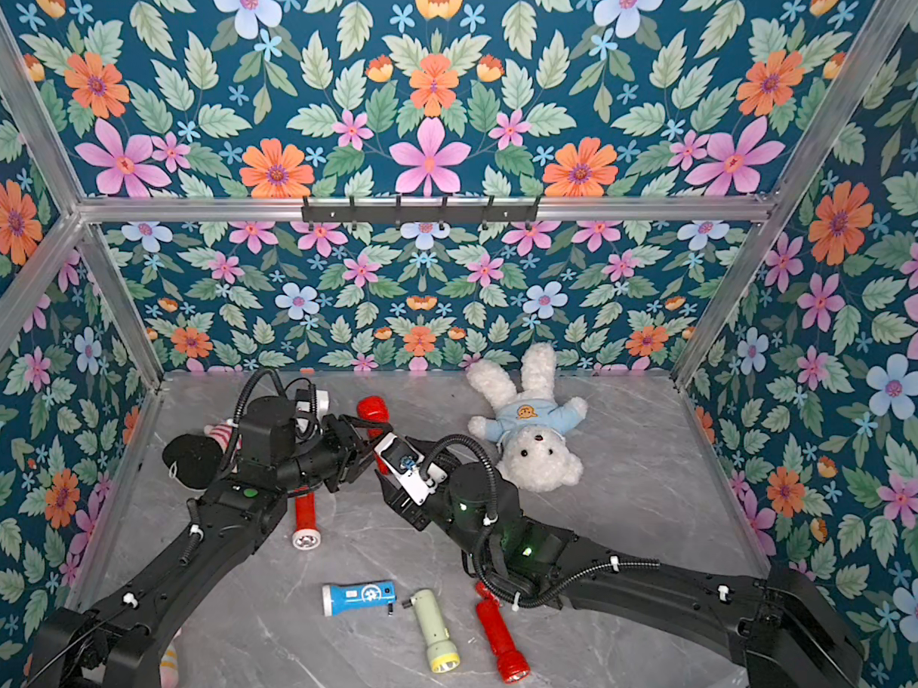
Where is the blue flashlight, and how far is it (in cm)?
(334, 597), 85.8 cm
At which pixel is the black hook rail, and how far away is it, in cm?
(490, 214), 93.4 cm
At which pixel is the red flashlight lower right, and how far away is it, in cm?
(513, 665), 81.8 cm
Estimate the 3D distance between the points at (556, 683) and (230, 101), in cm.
99.4
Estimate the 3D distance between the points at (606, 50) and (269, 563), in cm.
93.4
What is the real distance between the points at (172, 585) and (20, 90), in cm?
77.0
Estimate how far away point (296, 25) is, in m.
0.752
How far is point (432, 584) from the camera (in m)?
0.921
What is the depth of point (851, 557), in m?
0.827
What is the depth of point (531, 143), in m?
0.877
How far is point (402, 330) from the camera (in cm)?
117.6
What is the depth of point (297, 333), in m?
1.178
